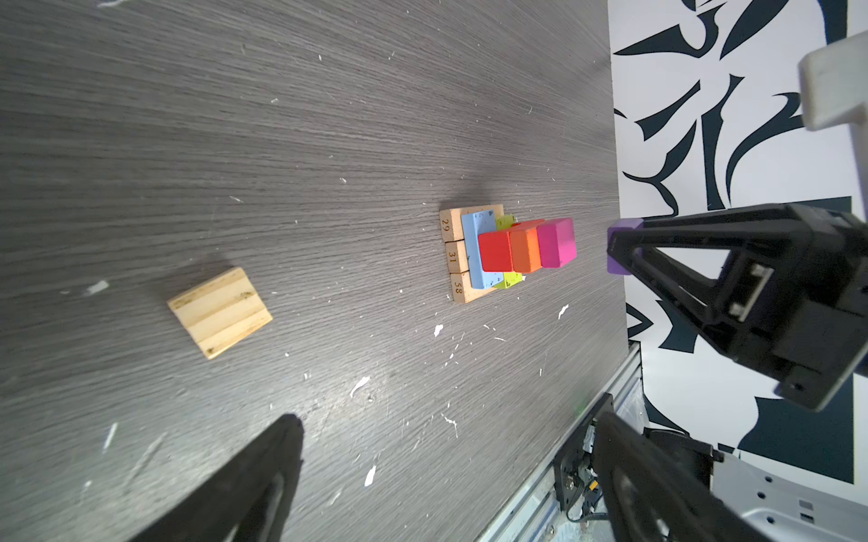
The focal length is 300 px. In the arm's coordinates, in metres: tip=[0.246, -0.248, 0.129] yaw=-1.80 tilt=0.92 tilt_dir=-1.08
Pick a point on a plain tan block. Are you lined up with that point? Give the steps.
Plain tan block: pixel (221, 311)
Going straight down, the gripper lands at: (300, 364)
Offset right in the picture ≈ -0.041 m
Offset up in the picture ≈ 0.032 m
Picture right, in the arm's axes = (cos(yaw), sin(yaw)) = (cos(-1.80), sin(-1.80)) = (-0.227, -0.974)
Picture up, in the arm's axes = (-sin(yaw), cos(yaw)) = (0.974, -0.227)
Move = offset right × picture right + offset up × picture up = -0.041 × (-0.227, -0.974) + 0.032 × (0.974, -0.227) = (0.040, 0.033) m
New position = tip + move = (0.246, -0.248) + (0.040, 0.033) = (0.286, -0.215) m
Length of the move = √(0.040² + 0.033²) = 0.052 m
Lined up (within 0.02 m)? 0.052 ≥ 0.02, so no
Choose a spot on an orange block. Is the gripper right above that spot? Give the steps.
Orange block: pixel (522, 232)
Going straight down, the gripper lands at: (300, 364)
Offset right in the picture ≈ 0.123 m
Offset up in the picture ≈ 0.079 m
Picture right, in the arm's axes = (cos(yaw), sin(yaw)) = (cos(-1.80), sin(-1.80)) = (-0.227, -0.974)
Picture up, in the arm's axes = (-sin(yaw), cos(yaw)) = (0.974, -0.227)
Move = offset right × picture right + offset up × picture up = 0.123 × (-0.227, -0.974) + 0.079 × (0.974, -0.227) = (0.049, -0.138) m
New position = tip + move = (0.246, -0.248) + (0.049, -0.138) = (0.295, -0.386) m
Length of the move = √(0.049² + (-0.138)²) = 0.146 m
Lined up (within 0.02 m)? 0.146 ≥ 0.02, so no
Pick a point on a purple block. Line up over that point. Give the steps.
Purple block: pixel (556, 234)
Going straight down, the gripper lands at: (300, 364)
Offset right in the picture ≈ 0.137 m
Offset up in the picture ≈ 0.077 m
Picture right, in the arm's axes = (cos(yaw), sin(yaw)) = (cos(-1.80), sin(-1.80)) = (-0.227, -0.974)
Picture up, in the arm's axes = (-sin(yaw), cos(yaw)) = (0.974, -0.227)
Move = offset right × picture right + offset up × picture up = 0.137 × (-0.227, -0.974) + 0.077 × (0.974, -0.227) = (0.044, -0.151) m
New position = tip + move = (0.246, -0.248) + (0.044, -0.151) = (0.290, -0.399) m
Length of the move = √(0.044² + (-0.151)²) = 0.157 m
Already lined up (within 0.02 m)? 0.157 ≥ 0.02, so no
